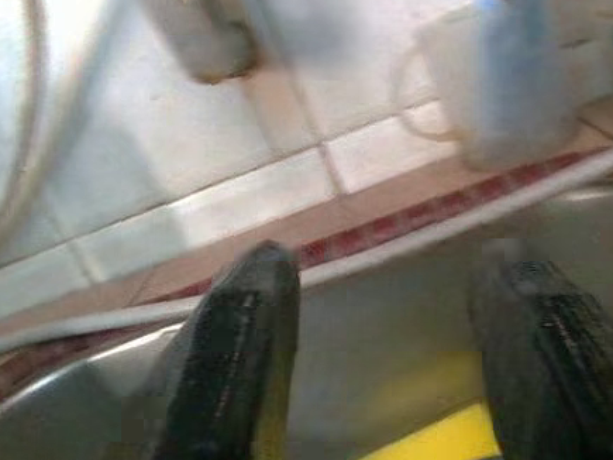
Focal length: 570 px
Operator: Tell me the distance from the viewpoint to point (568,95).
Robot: 27.5 cm.
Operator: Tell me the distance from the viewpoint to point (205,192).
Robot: 37.5 cm.
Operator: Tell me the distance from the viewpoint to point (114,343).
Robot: 32.4 cm.
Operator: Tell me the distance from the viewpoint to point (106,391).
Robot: 32.7 cm.
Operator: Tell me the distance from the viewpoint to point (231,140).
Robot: 36.2 cm.
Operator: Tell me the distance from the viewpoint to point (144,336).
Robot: 31.8 cm.
